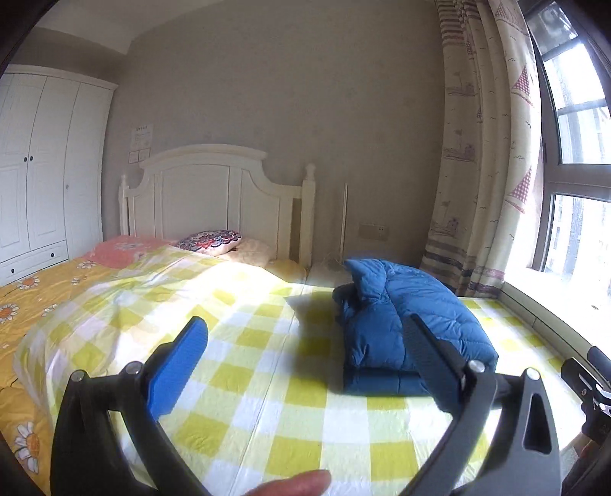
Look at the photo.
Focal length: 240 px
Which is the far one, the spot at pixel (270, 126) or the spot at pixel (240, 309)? the spot at pixel (270, 126)
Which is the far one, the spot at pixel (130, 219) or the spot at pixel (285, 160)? the spot at pixel (130, 219)
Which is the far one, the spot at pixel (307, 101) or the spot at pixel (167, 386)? the spot at pixel (307, 101)
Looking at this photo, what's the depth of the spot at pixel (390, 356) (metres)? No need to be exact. ~0.2 m
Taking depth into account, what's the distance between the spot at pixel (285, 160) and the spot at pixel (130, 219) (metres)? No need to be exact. ~1.4 m
